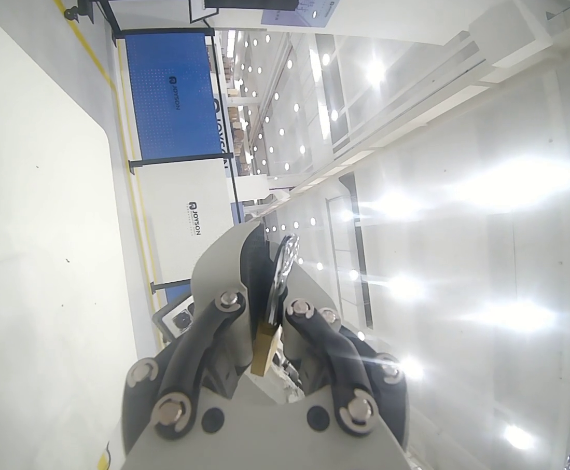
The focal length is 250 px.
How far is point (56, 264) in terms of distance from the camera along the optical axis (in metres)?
0.320

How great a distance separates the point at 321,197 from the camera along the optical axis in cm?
848.4

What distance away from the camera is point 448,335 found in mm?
5853

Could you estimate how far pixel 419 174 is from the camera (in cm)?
606.2

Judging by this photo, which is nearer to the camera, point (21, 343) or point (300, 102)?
point (21, 343)

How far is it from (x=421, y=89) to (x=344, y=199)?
3.327 meters

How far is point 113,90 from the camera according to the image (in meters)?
2.630

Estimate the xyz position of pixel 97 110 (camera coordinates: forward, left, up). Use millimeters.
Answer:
(2167, 1705, 1133)

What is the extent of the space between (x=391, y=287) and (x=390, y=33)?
18.792 feet

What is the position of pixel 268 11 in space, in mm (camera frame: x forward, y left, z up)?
(2923, 189, 2628)

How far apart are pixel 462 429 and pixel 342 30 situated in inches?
349.11

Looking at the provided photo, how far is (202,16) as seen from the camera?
2317mm

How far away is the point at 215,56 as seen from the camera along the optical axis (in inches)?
118.29

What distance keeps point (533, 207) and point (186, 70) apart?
611.8 centimetres

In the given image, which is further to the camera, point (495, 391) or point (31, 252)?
point (495, 391)

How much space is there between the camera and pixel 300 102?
798.7cm

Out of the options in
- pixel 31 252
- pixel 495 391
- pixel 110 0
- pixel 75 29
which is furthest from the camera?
pixel 495 391

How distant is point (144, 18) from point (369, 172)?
235.86 inches

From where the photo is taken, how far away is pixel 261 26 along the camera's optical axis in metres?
3.144

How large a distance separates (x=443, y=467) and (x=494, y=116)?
8985 millimetres

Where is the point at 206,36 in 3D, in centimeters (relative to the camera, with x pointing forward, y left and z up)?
(297.6, 94.4, 240.0)

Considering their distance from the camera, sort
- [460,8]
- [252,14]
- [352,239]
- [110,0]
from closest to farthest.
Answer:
[110,0]
[252,14]
[460,8]
[352,239]

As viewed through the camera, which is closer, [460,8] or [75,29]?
[75,29]
